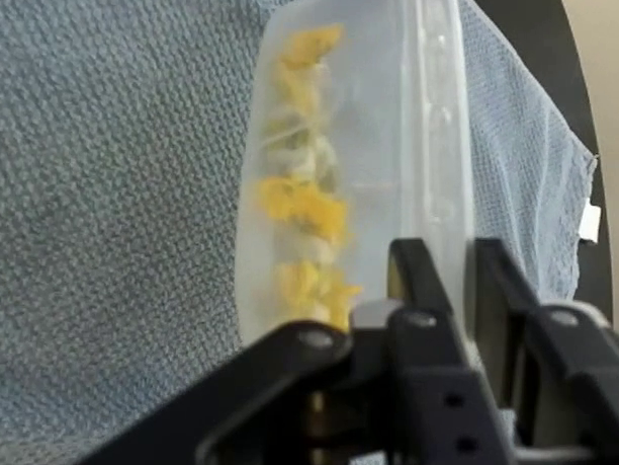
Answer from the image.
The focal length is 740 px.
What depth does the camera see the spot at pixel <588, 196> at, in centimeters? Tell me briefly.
From where the picture was taken, the spot at pixel <588, 196> is about 64.4 centimeters away.

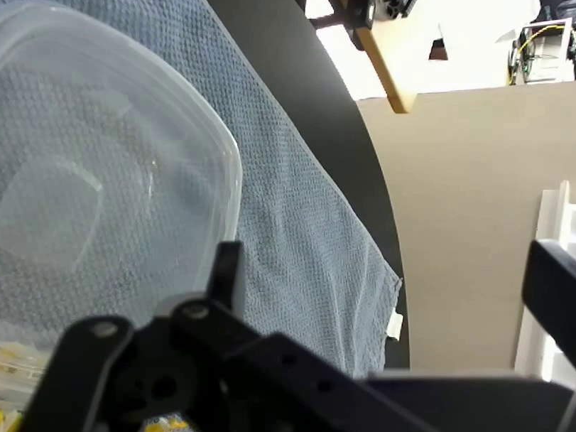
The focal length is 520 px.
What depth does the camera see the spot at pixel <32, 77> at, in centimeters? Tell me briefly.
From where the picture was taken, the spot at pixel <32, 77> is about 26.7 centimeters away.

